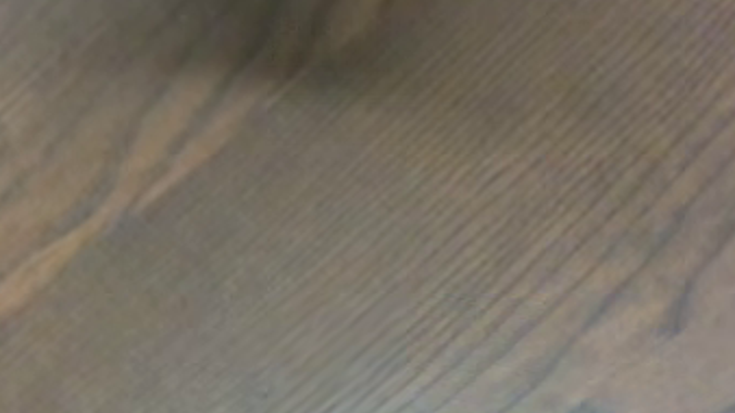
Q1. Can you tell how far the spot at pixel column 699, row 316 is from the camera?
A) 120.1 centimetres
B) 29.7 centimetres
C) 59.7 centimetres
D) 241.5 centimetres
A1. B) 29.7 centimetres

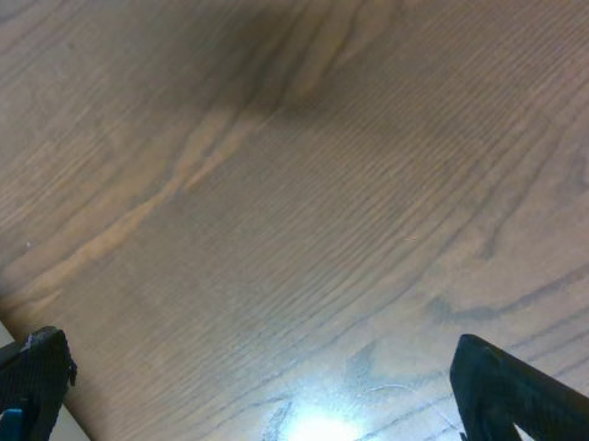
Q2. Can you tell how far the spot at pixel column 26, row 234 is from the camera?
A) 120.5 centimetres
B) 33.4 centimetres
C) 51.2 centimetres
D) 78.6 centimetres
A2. B) 33.4 centimetres

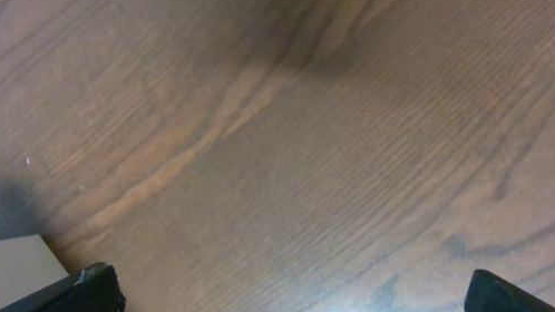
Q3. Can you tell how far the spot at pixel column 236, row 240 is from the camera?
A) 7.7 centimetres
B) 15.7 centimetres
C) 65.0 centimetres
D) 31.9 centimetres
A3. D) 31.9 centimetres

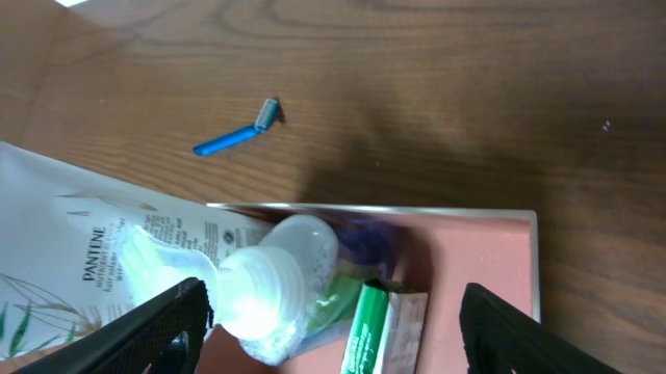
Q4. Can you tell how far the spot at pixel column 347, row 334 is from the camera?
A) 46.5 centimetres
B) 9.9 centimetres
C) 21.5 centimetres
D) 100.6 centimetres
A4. C) 21.5 centimetres

